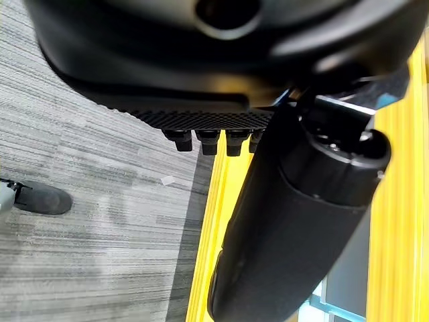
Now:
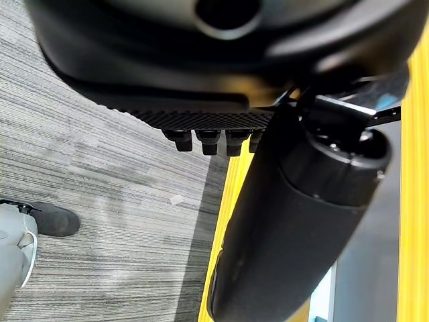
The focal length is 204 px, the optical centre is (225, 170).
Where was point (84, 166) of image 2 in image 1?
[72, 145]
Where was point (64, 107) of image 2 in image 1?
[49, 87]
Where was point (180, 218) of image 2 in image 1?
[172, 198]
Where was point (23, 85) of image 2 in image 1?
[8, 65]
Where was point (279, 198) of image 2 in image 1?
on the gripper
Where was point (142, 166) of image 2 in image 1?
[131, 146]
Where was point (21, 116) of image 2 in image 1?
[7, 96]
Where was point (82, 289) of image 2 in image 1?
[77, 266]
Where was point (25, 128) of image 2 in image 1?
[12, 108]
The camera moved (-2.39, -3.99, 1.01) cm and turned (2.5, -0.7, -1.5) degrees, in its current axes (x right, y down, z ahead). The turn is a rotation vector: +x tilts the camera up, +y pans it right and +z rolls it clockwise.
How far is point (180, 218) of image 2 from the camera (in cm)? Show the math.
In image 1: (172, 198)
Lens distortion: small
With the camera's turn undone = (172, 198) rotated by (-2.5, 0.7, 1.5) degrees = (173, 206)
Disparity in y = 206 − 218 = -12 px
Pixels from centre = 206 − 170 = 36 px
Depth = (focal length × move down − pixels from centre × move ahead) / disparity = (204 × (-3.99) − 36 × 1.01) / (-12) = (-813.96 − 36.36) / (-12) = -850.32 / (-12) = 70.9 cm
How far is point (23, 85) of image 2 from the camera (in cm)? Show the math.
In image 1: (8, 65)
Lens distortion: too large to triangulate
Estimated depth ≈ 48.0 cm
